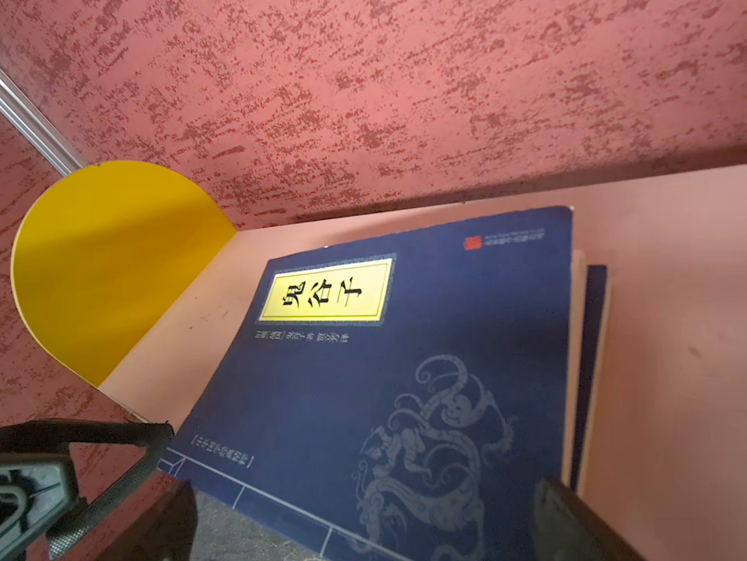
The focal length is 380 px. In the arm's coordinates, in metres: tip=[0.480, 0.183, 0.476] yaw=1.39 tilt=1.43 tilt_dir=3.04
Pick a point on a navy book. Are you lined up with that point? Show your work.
Navy book: at (378, 426)
Going straight down, the gripper lands at: (411, 559)
Error right in the picture ≈ -0.006 m
Error up in the picture ≈ 0.040 m
Picture right, in the arm's axes = (cos(yaw), sin(yaw)) = (cos(1.39), sin(1.39)) = (0.180, 0.984)
Picture up, in the arm's axes = (-sin(yaw), cos(yaw)) = (-0.984, 0.180)
Move = error right × picture right + error up × picture up = -0.006 × (0.180, 0.984) + 0.040 × (-0.984, 0.180) = (-0.040, 0.001) m
Target = tip + move = (0.480, 0.183) + (-0.040, 0.001) = (0.440, 0.184) m
Distance to move = √((-0.040)² + 0.001²) = 0.040 m
Lined up (within 0.02 m)? 0.040 ≥ 0.02, so no
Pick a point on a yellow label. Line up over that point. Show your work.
Yellow label: at (337, 292)
Going straight down, the gripper lands at: (411, 559)
Error right in the picture ≈ -0.020 m
Error up in the picture ≈ 0.112 m
Picture right, in the arm's axes = (cos(yaw), sin(yaw)) = (cos(1.39), sin(1.39)) = (0.180, 0.984)
Picture up, in the arm's axes = (-sin(yaw), cos(yaw)) = (-0.984, 0.180)
Move = error right × picture right + error up × picture up = -0.020 × (0.180, 0.984) + 0.112 × (-0.984, 0.180) = (-0.114, 0.000) m
Target = tip + move = (0.480, 0.183) + (-0.114, 0.000) = (0.366, 0.183) m
Distance to move = √((-0.114)² + 0.000²) = 0.114 m
Lined up before the move (within 0.02 m)? 0.114 ≥ 0.02, so no
